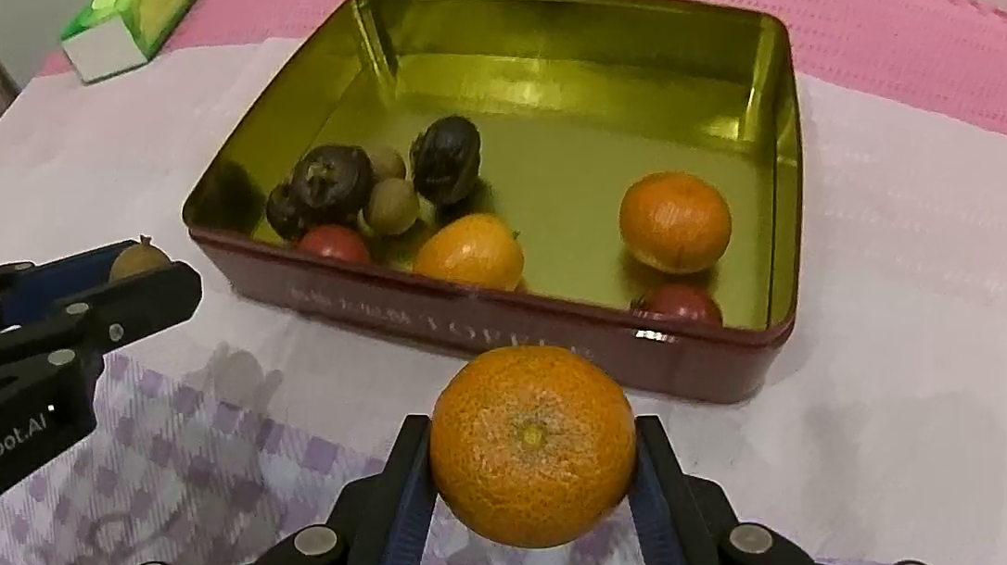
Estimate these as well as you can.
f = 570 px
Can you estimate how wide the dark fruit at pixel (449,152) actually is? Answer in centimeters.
2.9
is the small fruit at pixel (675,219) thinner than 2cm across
nope
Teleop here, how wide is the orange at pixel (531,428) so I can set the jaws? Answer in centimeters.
3.9
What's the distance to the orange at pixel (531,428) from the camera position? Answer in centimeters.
10.0
